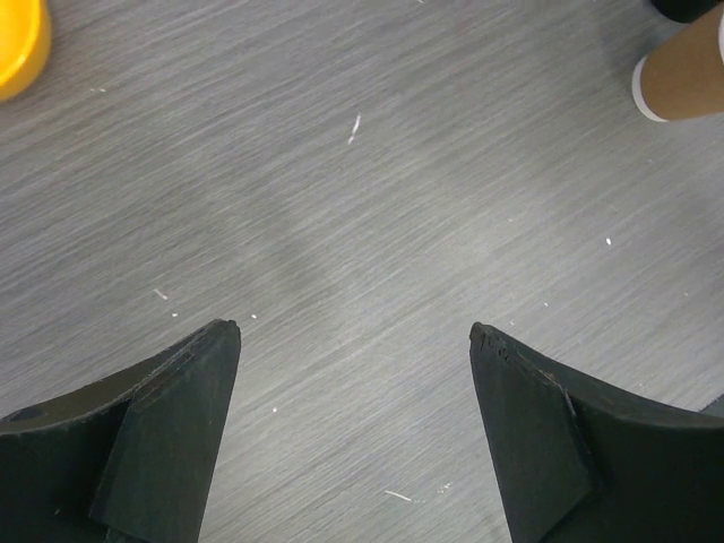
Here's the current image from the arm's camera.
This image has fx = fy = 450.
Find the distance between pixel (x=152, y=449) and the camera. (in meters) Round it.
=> 0.09m.
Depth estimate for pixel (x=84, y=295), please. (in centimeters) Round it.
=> 30cm.
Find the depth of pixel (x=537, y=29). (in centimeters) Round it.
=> 36cm.
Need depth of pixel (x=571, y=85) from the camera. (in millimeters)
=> 370mm.
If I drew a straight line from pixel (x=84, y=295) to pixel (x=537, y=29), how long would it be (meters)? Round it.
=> 0.40m.
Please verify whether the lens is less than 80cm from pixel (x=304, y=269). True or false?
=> True.
